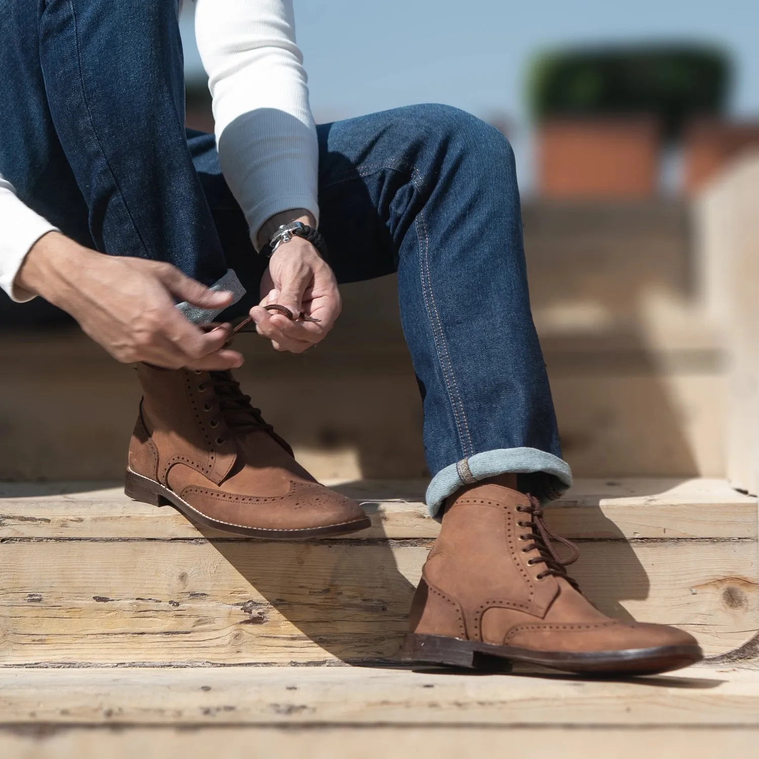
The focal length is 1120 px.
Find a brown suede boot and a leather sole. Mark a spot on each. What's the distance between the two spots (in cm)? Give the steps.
Brown suede boot: at (520, 598), depth ≈ 110.1 cm
Leather sole: at (546, 658), depth ≈ 107.9 cm
Difference in the image plane ≈ 5.8 cm
Depth difference = 110.1 − 107.9 = 2.2 cm
Total distance = √(difference in the image plane² + depth difference²) = √(5.8² + 2.2²) = 6.2 cm
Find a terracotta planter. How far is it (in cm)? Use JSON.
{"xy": [598, 159], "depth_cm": 447.1}
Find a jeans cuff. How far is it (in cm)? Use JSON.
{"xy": [496, 467], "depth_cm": 113.5}
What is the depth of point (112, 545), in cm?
125.5
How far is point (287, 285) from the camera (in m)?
1.16
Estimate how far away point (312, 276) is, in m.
1.20
